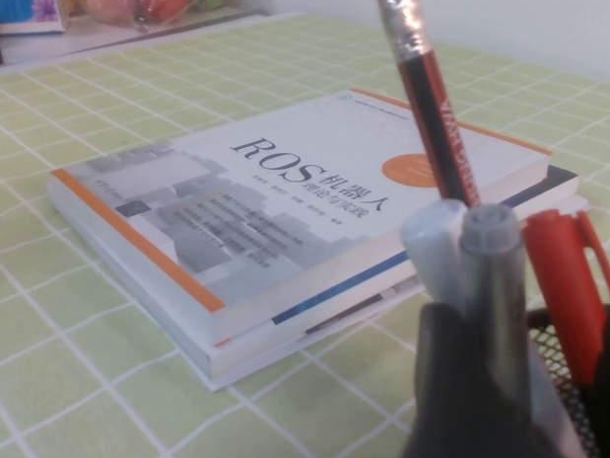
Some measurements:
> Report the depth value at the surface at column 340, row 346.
Close to 0.291 meters.
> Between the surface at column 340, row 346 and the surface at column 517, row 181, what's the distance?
Just about 0.174 meters.
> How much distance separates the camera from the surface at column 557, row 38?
Around 0.689 meters.
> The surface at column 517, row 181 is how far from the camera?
I'd say 0.383 meters.
